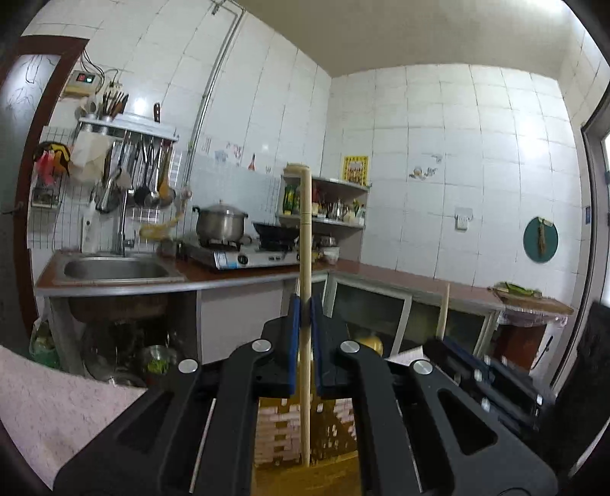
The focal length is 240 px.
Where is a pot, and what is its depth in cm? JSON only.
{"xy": [221, 226], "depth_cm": 103.6}
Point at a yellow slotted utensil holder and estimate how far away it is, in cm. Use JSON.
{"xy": [293, 431], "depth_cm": 16.0}
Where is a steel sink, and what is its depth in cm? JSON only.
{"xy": [114, 269], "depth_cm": 69.0}
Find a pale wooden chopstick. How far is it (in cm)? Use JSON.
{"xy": [305, 237], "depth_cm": 13.2}
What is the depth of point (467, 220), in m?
1.435
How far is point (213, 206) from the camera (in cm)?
103.5
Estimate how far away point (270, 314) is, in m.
1.202
